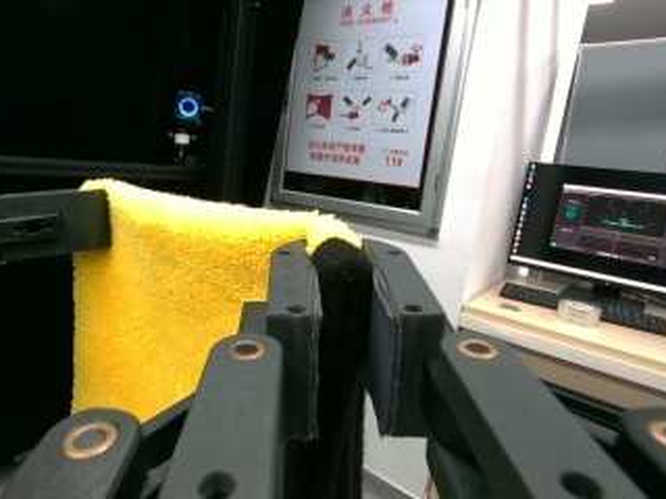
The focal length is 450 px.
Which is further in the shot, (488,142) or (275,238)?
(488,142)

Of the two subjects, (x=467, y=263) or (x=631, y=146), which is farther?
(x=631, y=146)

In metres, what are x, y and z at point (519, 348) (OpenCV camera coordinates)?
(0.490, 0.262, 1.235)

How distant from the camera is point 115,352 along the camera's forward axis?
18.0cm

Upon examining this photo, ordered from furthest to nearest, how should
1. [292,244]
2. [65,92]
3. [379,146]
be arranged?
[379,146]
[65,92]
[292,244]

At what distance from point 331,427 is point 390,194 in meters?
1.319

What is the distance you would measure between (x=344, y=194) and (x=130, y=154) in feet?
2.166

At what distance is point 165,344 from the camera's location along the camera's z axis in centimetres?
16.9

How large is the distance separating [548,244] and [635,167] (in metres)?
0.401

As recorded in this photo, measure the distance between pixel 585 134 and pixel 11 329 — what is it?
78.05 inches

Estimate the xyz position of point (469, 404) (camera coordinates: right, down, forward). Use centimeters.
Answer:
(1.8, 2.1, 6.2)

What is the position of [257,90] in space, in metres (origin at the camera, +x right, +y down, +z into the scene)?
(-0.232, -0.483, 1.354)

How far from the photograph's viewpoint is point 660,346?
1.185 meters

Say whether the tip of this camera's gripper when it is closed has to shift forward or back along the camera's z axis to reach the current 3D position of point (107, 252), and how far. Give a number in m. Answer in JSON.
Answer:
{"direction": "forward", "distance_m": 0.065}

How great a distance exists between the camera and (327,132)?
147.4 cm

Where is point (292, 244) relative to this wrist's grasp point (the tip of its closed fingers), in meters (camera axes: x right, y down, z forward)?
(-0.010, -0.010, 0.005)

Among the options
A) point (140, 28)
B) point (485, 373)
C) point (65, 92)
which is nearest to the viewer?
point (485, 373)

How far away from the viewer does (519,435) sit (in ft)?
0.181

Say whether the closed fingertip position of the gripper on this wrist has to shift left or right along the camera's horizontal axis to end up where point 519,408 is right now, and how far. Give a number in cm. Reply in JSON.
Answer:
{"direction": "right", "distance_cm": 2.4}

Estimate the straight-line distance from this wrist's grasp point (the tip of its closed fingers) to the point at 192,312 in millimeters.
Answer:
72

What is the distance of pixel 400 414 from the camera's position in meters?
0.084

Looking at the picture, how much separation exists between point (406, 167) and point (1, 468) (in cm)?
156.2

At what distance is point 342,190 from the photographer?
1.470m

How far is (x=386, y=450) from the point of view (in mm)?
1501

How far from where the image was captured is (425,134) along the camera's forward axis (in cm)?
130.6

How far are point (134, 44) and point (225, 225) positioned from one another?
127.4cm

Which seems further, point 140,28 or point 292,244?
point 140,28
